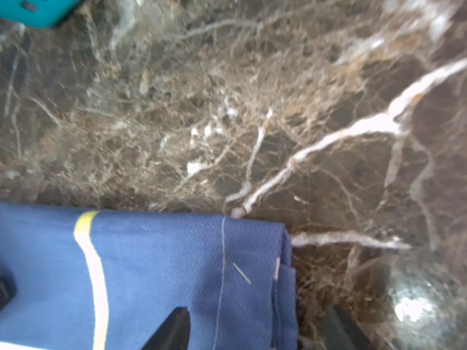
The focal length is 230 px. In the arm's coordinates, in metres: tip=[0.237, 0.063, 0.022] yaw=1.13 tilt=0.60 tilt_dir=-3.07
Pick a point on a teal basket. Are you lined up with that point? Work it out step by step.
Teal basket: pixel (34, 5)
Going straight down, the gripper lands at: (260, 312)
Gap right in the picture ≈ -0.130 m
Gap up in the picture ≈ 0.152 m
Picture right, in the arm's axes = (cos(yaw), sin(yaw)) = (cos(1.13), sin(1.13)) = (0.427, 0.904)
Picture up, in the arm's axes = (-sin(yaw), cos(yaw)) = (-0.904, 0.427)
Move = gap right × picture right + gap up × picture up = -0.130 × (0.427, 0.904) + 0.152 × (-0.904, 0.427) = (-0.193, -0.053) m
New position = tip + move = (0.237, 0.063) + (-0.193, -0.053) = (0.044, 0.010) m
Distance to move = √((-0.193)² + (-0.053)²) = 0.200 m
Lined up (within 0.02 m)? 0.200 ≥ 0.02, so no
